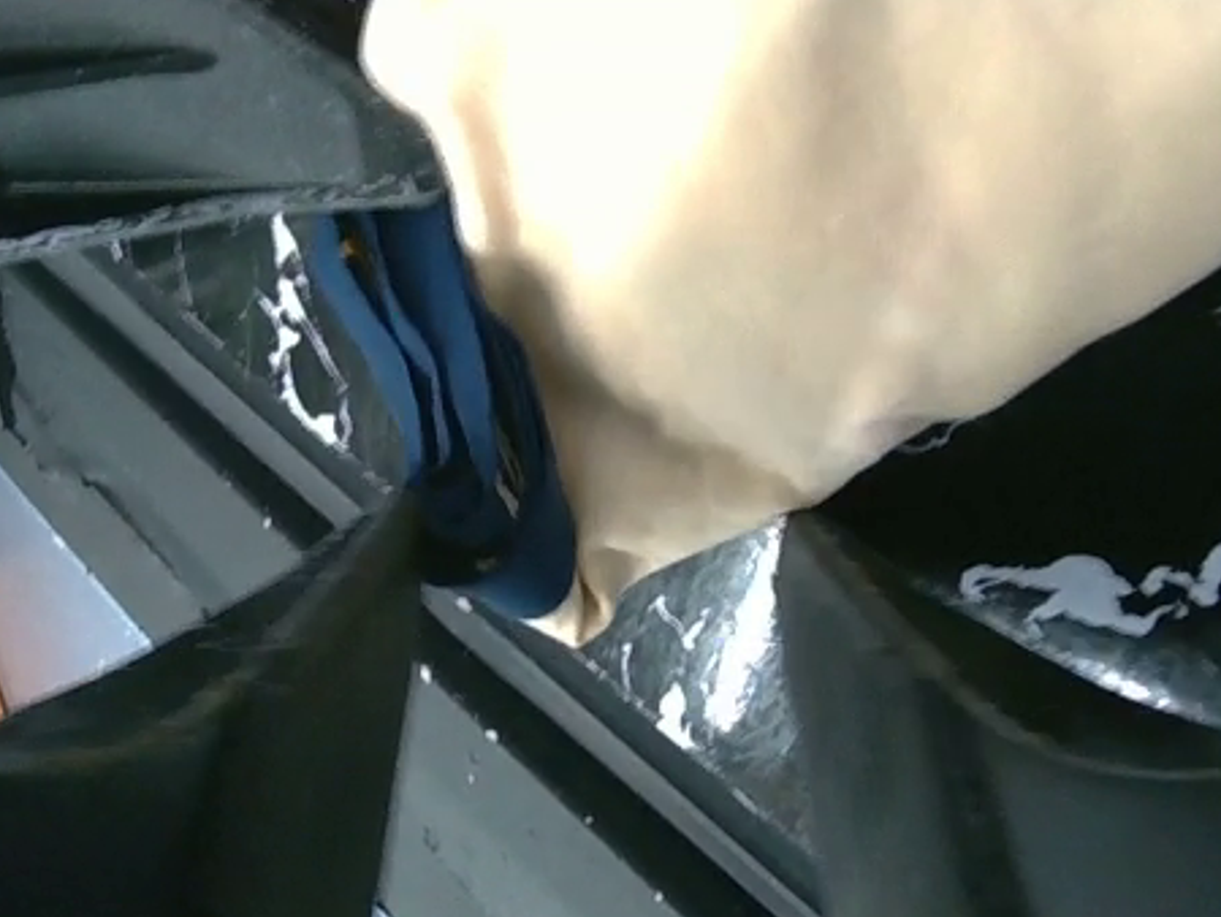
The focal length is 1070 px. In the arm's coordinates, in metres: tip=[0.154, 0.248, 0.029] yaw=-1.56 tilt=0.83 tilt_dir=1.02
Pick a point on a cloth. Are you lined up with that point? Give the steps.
Cloth: at (845, 80)
Spot straight below the gripper: (613, 513)
Error right in the picture ~ 0.030 m
Error up in the picture ~ 0.064 m
Picture right, in the arm's axes = (cos(yaw), sin(yaw)) = (cos(-1.56), sin(-1.56)) = (0.011, -1.000)
Picture up, in the arm's axes = (-sin(yaw), cos(yaw)) = (1.000, 0.011)
Move = error right * picture right + error up * picture up = 0.030 * (0.011, -1.000) + 0.064 * (1.000, 0.011) = (0.064, -0.029) m
Target = tip + move = (0.154, 0.248) + (0.064, -0.029) = (0.218, 0.219) m
Distance to move = sqrt(0.064**2 + (-0.029)**2) = 0.070 m
Lined up (within 0.02 m)? 0.070 >= 0.02, so no
